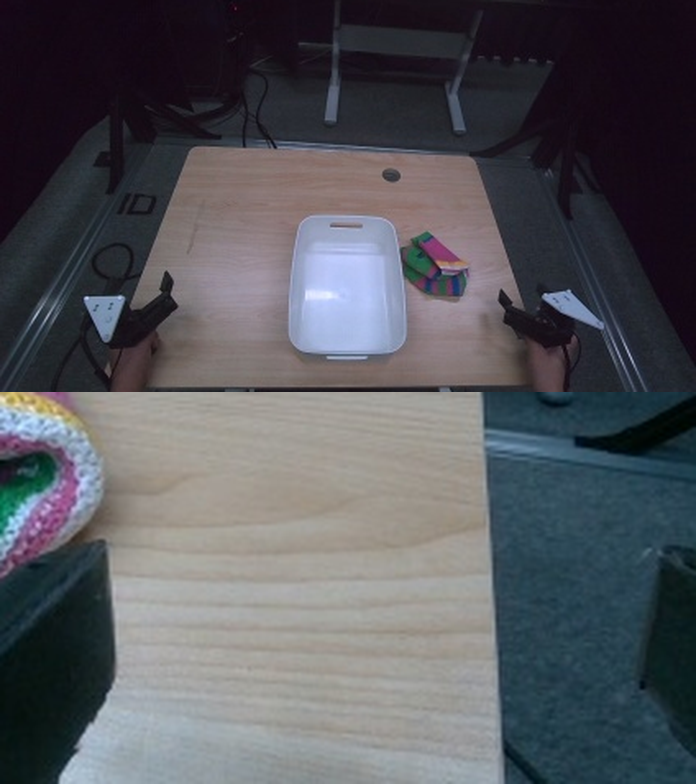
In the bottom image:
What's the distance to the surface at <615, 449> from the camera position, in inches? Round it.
Approx. 51 in.

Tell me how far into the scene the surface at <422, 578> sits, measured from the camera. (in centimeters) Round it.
Approx. 18 cm.

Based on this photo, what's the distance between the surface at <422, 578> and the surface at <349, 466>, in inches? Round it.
Approx. 2 in.

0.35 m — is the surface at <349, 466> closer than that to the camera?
Yes.

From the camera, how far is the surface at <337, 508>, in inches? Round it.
Approx. 8 in.

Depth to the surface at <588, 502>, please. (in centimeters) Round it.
Approx. 119 cm.

